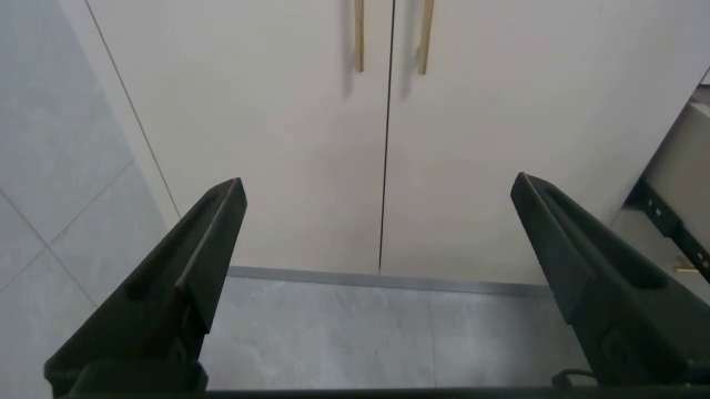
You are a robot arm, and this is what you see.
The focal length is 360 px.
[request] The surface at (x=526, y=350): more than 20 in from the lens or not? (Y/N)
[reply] Y.
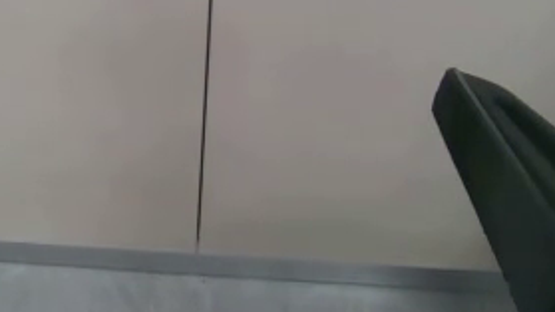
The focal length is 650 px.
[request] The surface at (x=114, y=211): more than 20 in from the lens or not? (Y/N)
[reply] Y.
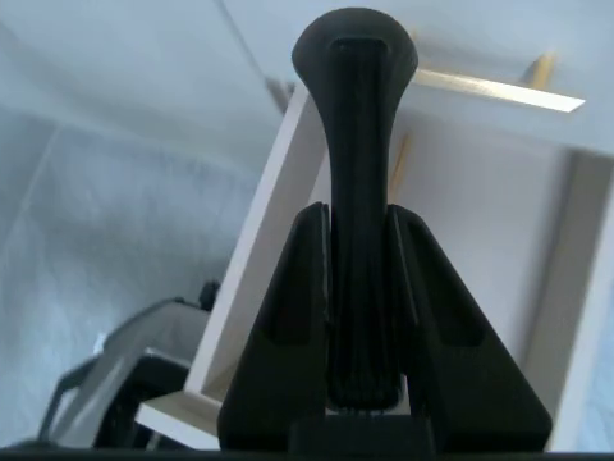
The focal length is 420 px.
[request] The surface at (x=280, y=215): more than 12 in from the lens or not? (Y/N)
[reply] Y.
